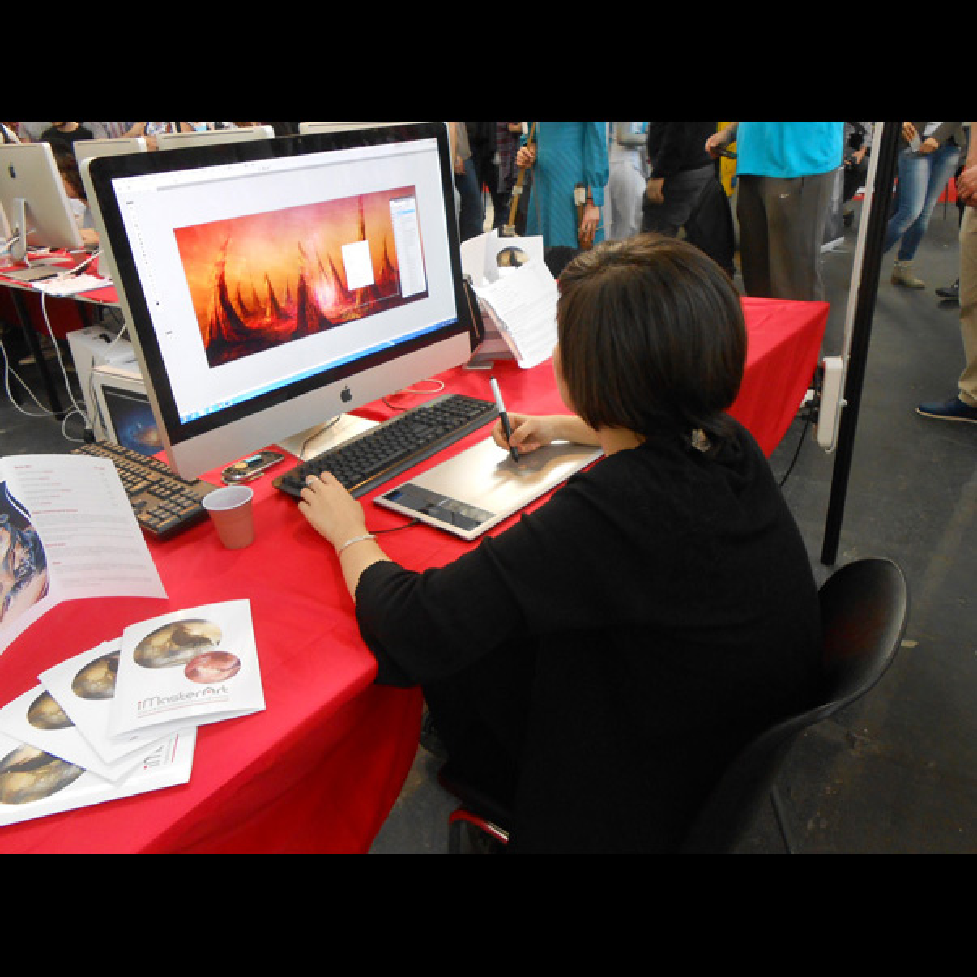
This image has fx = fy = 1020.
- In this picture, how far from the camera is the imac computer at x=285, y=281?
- Its depth is about 1545 mm.
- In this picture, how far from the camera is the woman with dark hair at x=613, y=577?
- Its depth is about 1186 mm.
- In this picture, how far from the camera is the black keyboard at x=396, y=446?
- Its depth is about 1681 mm.
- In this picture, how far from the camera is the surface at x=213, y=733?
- Its depth is about 1173 mm.
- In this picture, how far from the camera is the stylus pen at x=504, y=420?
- Its depth is about 1631 mm.
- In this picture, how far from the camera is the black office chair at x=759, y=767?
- Its depth is about 1175 mm.
